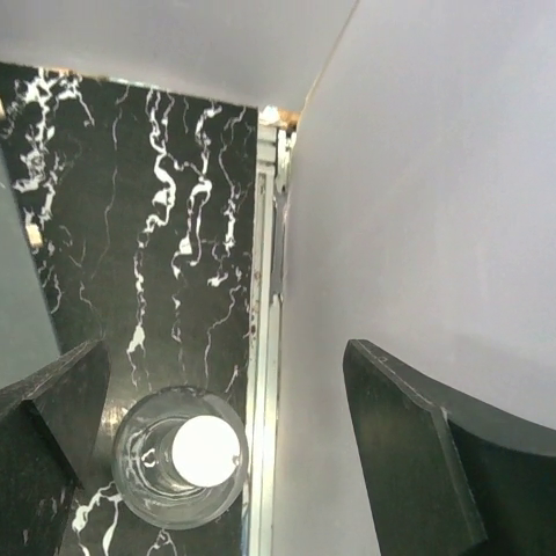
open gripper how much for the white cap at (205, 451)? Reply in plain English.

From the image, the width of the white cap at (205, 451) is estimated at 3.2 cm.

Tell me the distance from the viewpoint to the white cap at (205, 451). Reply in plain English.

The estimated depth of the white cap at (205, 451) from the camera is 23.4 cm.

